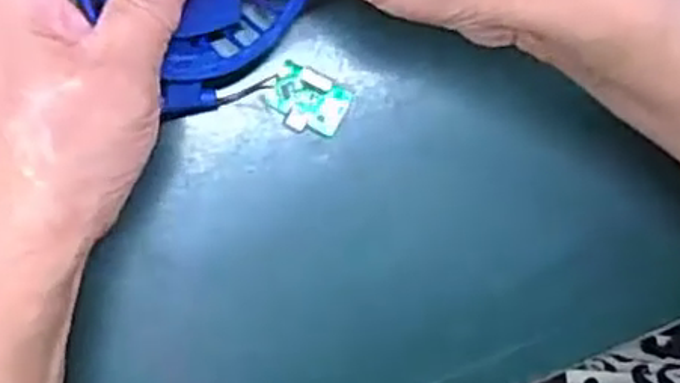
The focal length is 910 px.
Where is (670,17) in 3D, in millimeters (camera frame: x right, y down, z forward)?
(105, -55, 295)

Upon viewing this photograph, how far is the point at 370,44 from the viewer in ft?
1.22

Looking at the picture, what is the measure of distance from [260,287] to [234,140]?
6.1cm

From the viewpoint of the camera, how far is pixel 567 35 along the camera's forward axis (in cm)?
30.1

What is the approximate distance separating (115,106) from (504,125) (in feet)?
0.56

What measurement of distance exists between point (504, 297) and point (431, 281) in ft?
0.11

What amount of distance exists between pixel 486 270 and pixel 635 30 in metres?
0.13

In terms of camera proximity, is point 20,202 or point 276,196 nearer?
point 20,202

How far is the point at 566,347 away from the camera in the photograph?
1.294 feet

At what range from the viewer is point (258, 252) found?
0.37m

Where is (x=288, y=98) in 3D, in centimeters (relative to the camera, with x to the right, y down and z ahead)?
(-2.1, -3.7, 36.7)

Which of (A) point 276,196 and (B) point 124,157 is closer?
(B) point 124,157

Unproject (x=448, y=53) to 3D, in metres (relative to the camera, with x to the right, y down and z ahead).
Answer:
(0.044, -0.056, 0.379)

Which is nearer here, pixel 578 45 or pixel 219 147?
pixel 578 45

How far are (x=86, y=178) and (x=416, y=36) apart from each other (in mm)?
153

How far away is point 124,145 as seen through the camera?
292 millimetres

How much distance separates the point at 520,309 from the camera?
393mm

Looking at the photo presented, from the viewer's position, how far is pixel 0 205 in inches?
11.19

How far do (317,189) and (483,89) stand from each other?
80 millimetres

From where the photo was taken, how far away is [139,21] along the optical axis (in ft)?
0.98

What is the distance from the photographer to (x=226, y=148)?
0.37m
